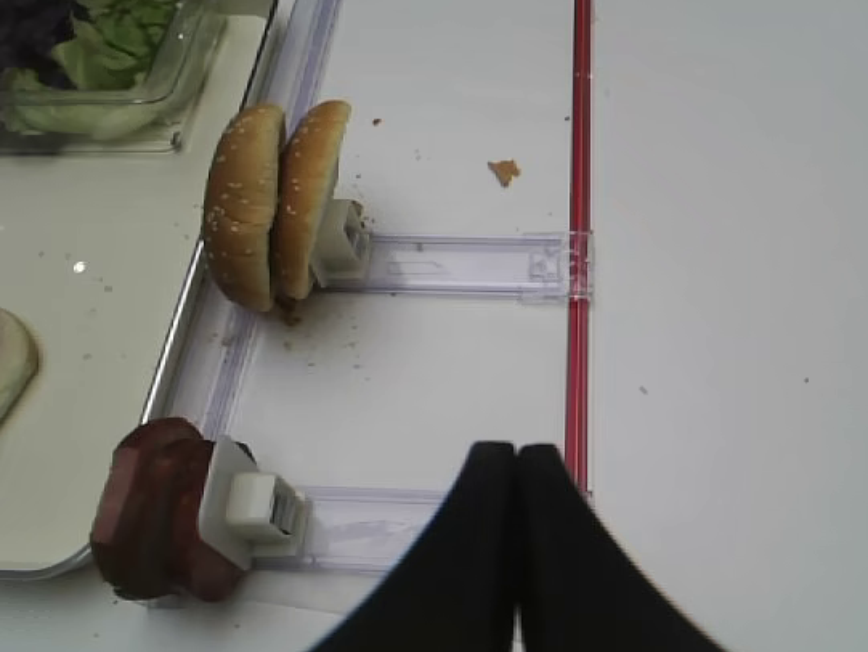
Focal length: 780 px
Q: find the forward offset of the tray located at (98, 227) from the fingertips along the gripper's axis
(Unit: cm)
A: Roughly 29.1 centimetres.
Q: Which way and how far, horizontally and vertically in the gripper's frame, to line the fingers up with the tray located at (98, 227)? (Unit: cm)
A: The gripper should go 21.6 centimetres to the left and 5.4 centimetres down.
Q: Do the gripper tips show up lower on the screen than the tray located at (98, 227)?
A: Yes.
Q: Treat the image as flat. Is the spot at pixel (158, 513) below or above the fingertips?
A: The spot at pixel (158, 513) appears below the fingertips in the image.
